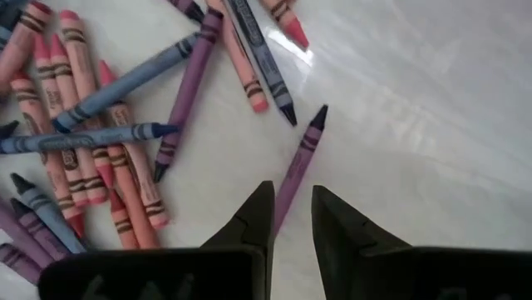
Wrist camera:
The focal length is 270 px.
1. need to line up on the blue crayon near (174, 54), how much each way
Roughly 56 millimetres left and 54 millimetres up.
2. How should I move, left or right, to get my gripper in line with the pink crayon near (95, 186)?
I'm going with left.
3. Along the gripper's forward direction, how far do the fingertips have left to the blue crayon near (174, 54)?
About 43 millimetres, forward only.
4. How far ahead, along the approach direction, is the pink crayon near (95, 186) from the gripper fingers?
The pink crayon near (95, 186): 30 millimetres.
